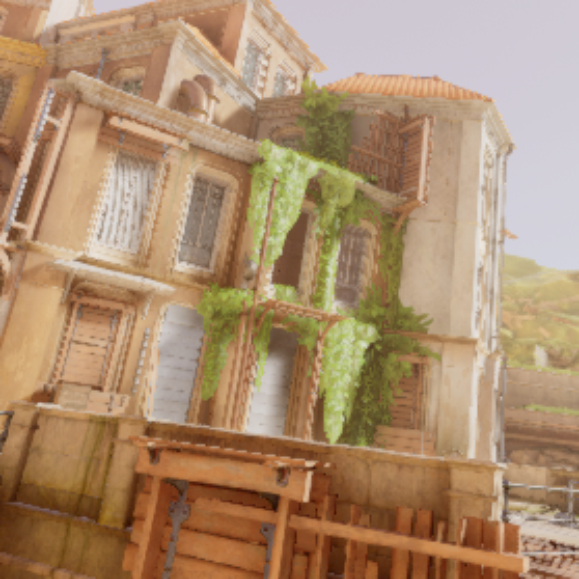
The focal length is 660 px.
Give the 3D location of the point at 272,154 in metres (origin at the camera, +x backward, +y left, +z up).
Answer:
(-19.49, 0.44, 4.09)

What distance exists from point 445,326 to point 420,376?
1.79 meters

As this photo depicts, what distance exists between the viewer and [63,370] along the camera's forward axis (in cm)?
1702

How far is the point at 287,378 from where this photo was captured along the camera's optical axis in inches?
793

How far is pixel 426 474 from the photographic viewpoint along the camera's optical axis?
844 centimetres

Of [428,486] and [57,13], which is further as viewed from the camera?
[57,13]

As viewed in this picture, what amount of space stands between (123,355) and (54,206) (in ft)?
13.5

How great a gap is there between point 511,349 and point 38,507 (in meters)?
23.5

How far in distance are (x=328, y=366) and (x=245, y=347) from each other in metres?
2.95

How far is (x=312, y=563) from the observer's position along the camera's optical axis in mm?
8707

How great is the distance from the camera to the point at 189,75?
2198 cm

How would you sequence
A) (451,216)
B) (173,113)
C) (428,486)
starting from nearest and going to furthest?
(428,486) < (173,113) < (451,216)

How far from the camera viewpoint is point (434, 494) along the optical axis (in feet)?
27.3

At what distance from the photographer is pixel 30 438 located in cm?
1180

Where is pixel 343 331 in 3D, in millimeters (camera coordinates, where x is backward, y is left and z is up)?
(-20692, -1740, -1130)

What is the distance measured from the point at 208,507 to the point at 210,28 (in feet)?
67.3

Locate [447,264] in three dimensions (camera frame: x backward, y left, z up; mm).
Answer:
(-21880, -5321, 922)

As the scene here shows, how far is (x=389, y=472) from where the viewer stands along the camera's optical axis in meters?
8.68

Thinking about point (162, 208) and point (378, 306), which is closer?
point (162, 208)

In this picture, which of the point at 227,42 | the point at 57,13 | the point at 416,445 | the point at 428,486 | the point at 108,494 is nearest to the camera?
the point at 428,486

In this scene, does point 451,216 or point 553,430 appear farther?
point 553,430

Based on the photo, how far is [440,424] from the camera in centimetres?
2062

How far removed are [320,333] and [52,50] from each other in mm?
14040
